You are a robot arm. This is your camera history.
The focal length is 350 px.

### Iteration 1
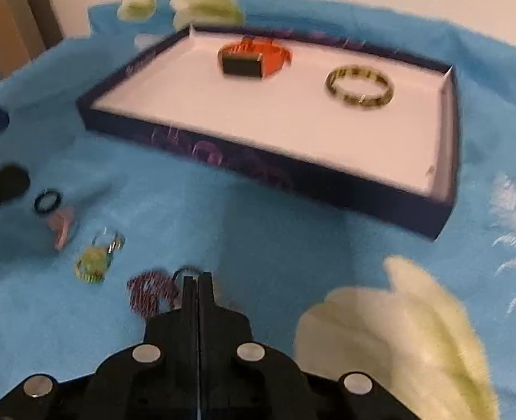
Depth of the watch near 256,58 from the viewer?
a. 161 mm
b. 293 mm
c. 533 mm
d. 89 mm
b
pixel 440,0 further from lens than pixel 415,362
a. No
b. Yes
b
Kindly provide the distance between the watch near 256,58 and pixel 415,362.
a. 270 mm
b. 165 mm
a
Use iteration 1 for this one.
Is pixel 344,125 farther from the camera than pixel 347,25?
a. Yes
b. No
b
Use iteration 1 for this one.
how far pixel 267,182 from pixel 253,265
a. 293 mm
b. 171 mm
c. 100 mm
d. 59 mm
d

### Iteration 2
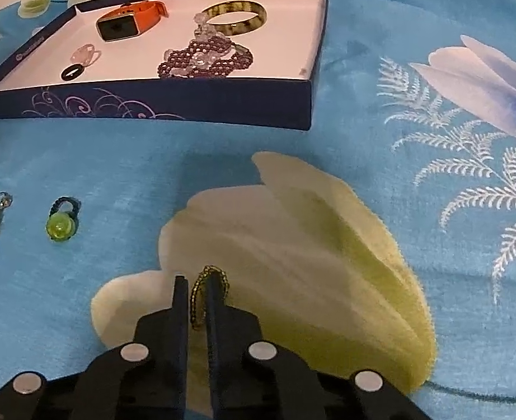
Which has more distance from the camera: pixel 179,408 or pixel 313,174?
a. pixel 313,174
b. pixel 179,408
a
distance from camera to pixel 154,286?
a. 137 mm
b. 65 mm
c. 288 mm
a
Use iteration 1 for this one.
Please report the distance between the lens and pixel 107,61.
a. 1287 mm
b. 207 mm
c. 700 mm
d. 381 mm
d
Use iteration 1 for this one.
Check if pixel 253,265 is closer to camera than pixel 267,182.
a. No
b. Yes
b
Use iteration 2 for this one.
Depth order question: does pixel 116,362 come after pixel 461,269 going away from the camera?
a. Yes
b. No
b
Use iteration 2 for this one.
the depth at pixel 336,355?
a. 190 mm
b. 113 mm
b
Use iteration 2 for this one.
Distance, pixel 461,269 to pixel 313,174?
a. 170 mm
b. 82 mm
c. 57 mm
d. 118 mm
b
